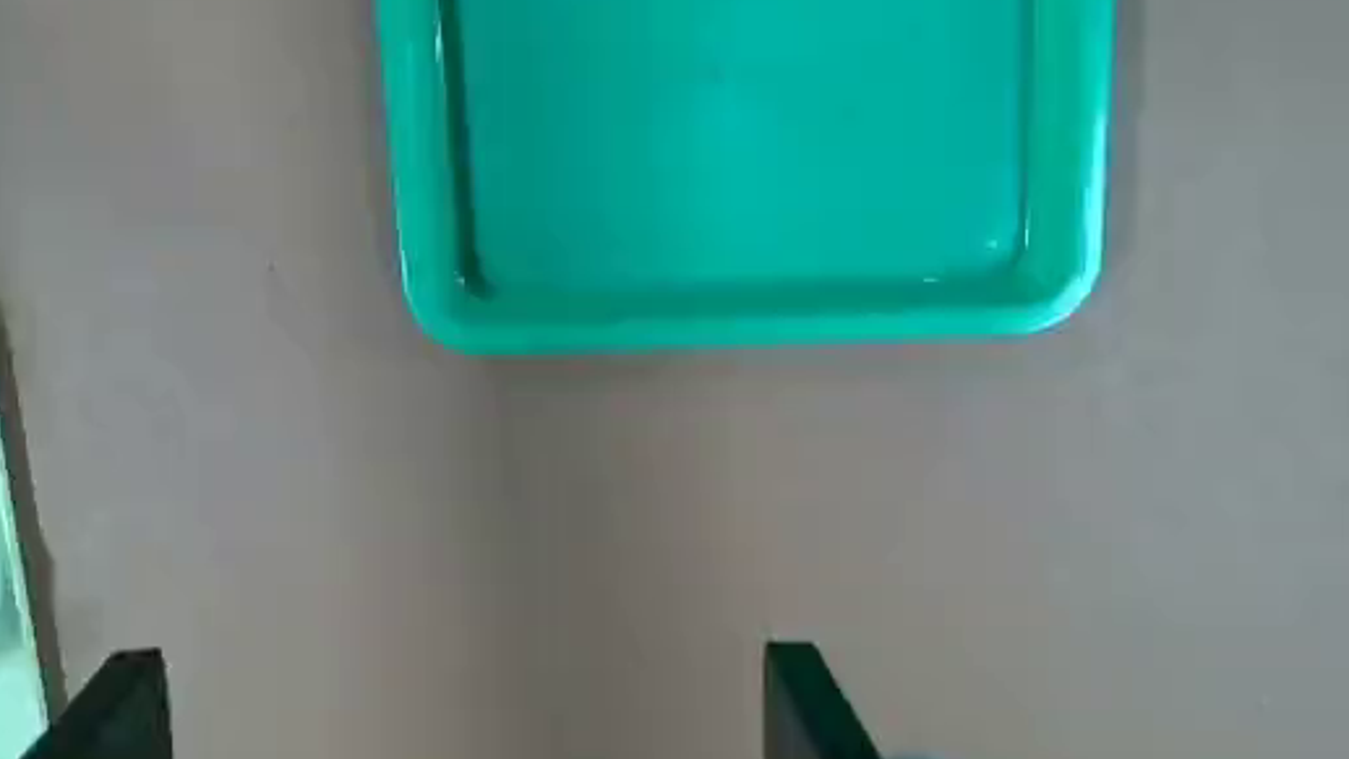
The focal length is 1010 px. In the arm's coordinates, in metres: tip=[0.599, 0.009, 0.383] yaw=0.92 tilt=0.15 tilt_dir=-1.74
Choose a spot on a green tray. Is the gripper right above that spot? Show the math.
Green tray: at (750, 37)
Spot straight below the gripper: (613, 268)
Gap right in the image ≈ 0.065 m
Gap up in the image ≈ 0.116 m
Image right, in the arm's axes = (cos(yaw), sin(yaw)) = (cos(0.92), sin(0.92)) = (0.606, 0.796)
Image up, in the arm's axes = (-sin(yaw), cos(yaw)) = (-0.796, 0.606)
Move = gap right · image right + gap up · image up = 0.065 · (0.606, 0.796) + 0.116 · (-0.796, 0.606) = (-0.053, 0.122) m
Target = tip + move = (0.599, 0.009) + (-0.053, 0.122) = (0.546, 0.131) m
Length of the move = √((-0.053)² + 0.122²) = 0.133 m
Lined up (within 0.02 m)? 0.133 ≥ 0.02, so no
